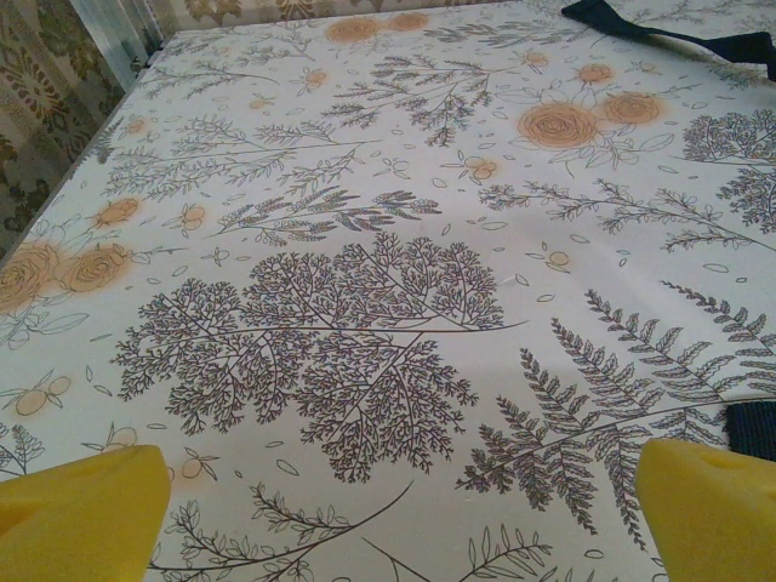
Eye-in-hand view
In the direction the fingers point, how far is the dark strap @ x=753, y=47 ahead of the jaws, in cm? Looks like 21.0 cm.
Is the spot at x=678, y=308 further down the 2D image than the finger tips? No.
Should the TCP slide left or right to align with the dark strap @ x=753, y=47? right
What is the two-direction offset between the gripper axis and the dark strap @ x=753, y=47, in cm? It's 18.8 cm to the right and 8.0 cm up.
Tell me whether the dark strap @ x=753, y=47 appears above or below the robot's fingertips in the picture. In the picture, the dark strap @ x=753, y=47 is above the robot's fingertips.
